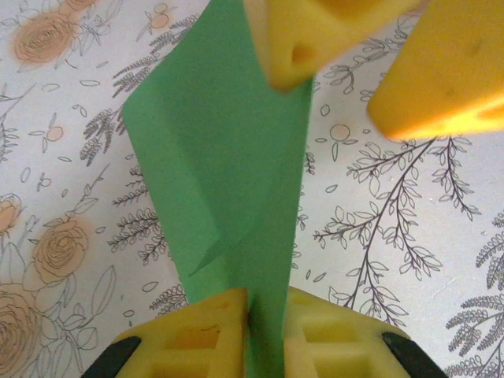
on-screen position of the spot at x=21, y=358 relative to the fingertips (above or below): Below.
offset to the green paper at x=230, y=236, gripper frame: Left: 1.1 centimetres, up: 0.5 centimetres, forward: 2.8 centimetres.
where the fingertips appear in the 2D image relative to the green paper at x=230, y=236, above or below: Below.
